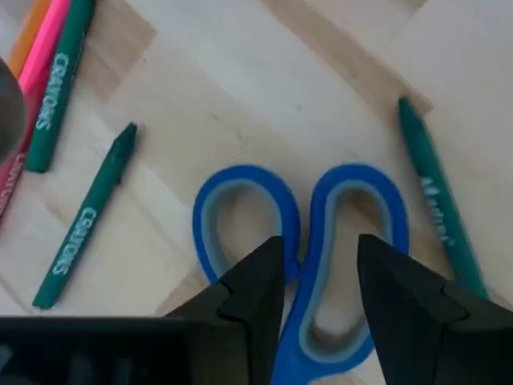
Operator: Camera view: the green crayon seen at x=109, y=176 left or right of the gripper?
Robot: left
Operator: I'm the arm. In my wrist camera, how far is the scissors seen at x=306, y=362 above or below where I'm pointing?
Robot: 4.1 cm down
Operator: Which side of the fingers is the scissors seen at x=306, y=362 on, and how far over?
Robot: 0.5 cm to the left
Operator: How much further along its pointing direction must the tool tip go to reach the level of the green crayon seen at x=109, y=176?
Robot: 3.8 cm
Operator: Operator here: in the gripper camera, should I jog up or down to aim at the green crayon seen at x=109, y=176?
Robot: up
